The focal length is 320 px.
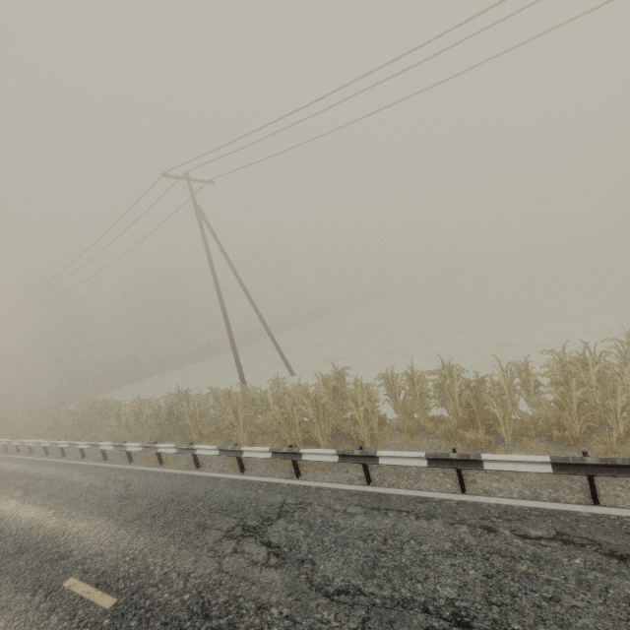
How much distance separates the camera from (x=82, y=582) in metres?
6.20

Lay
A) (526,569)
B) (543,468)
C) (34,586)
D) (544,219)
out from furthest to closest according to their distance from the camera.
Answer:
(544,219) > (34,586) > (543,468) > (526,569)

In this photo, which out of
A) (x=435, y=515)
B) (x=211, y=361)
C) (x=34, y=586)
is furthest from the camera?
(x=211, y=361)

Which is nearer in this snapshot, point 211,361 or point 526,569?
point 526,569

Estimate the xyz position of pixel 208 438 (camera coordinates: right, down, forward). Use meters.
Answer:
(-4.32, 4.99, 12.73)

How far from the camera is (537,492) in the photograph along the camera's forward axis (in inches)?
226

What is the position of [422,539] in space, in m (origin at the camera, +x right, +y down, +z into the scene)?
(1.77, 3.69, 5.16)

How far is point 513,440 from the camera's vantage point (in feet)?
24.0

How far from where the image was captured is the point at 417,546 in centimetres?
505

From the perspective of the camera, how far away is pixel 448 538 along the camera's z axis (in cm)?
506

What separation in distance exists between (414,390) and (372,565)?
5002 mm

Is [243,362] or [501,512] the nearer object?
[501,512]

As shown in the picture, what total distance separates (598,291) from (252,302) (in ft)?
80.1

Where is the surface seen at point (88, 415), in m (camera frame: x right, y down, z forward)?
(-13.43, 5.97, 18.64)

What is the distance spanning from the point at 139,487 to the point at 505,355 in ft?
51.2

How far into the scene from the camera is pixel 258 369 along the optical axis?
2762 cm

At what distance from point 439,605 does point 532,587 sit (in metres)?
1.20

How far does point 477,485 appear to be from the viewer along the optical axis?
629 centimetres

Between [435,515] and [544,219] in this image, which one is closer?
[435,515]

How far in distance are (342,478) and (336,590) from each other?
3044mm

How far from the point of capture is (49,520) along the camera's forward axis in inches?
354
